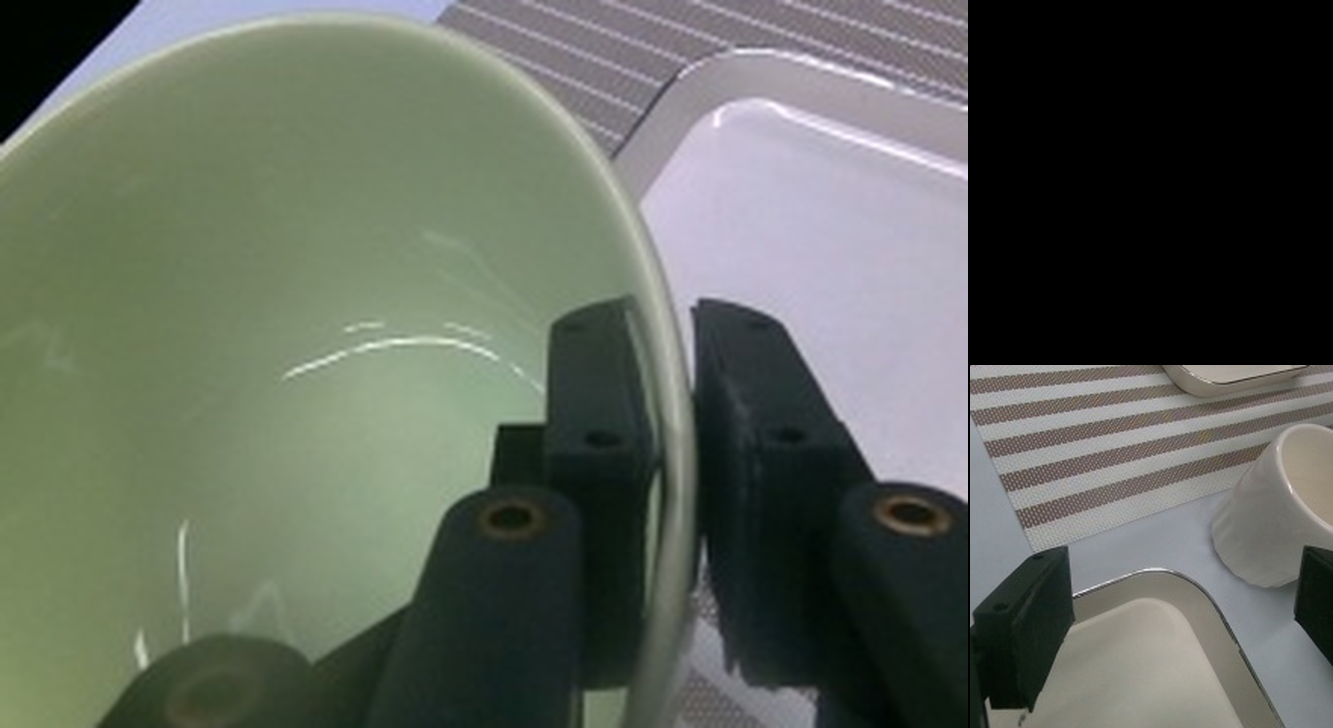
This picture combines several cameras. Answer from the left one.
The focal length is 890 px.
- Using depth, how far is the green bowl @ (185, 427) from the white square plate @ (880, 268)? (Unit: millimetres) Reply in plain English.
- Taking depth into account, the green bowl @ (185, 427) and the white square plate @ (880, 268) are 194 millimetres apart.
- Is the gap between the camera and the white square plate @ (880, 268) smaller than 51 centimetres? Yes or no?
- Yes.
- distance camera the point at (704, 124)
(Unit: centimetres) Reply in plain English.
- The z-distance from the camera to the point at (704, 124) is 29.2 centimetres.
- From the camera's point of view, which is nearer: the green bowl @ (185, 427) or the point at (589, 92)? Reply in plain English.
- Between the green bowl @ (185, 427) and the point at (589, 92), the one closer to the camera is the green bowl @ (185, 427).
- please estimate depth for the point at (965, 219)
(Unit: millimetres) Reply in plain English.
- Seen from the camera, the point at (965, 219) lies at a depth of 241 millimetres.
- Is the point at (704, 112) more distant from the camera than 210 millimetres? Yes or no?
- Yes.
